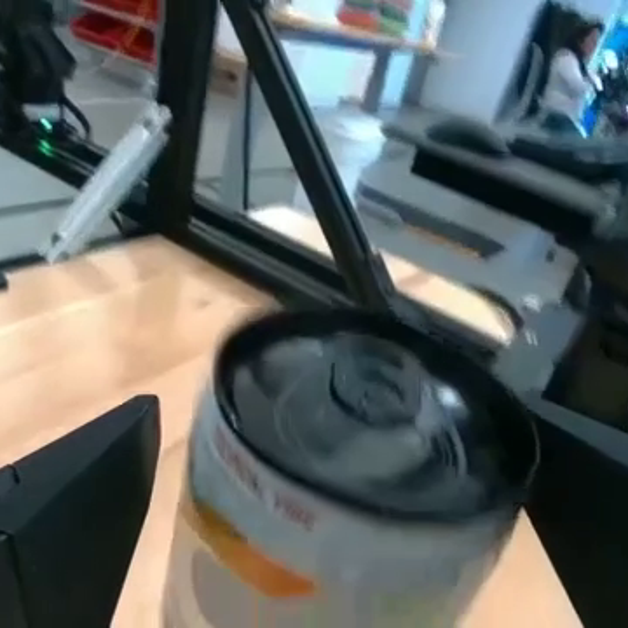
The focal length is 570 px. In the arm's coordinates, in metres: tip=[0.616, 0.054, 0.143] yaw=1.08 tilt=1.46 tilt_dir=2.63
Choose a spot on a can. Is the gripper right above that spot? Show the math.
Can: at (365, 438)
Where the gripper would land: (340, 414)
Offset right in the image ≈ 0.000 m
Offset up in the image ≈ -0.021 m
Image right, in the arm's axes = (cos(yaw), sin(yaw)) = (cos(1.08), sin(1.08)) = (0.471, 0.882)
Image up, in the arm's axes = (-sin(yaw), cos(yaw)) = (-0.882, 0.471)
Move = offset right × image right + offset up × image up = 0.000 × (0.471, 0.882) + (-0.021) × (-0.882, 0.471) = (0.019, -0.010) m
Goal = tip + move = (0.616, 0.054) + (0.019, -0.010) = (0.635, 0.044) m
Distance to move = √(0.019² + (-0.010)²) = 0.021 m
Lined up (within 0.02 m)? 0.021 ≥ 0.02, so no
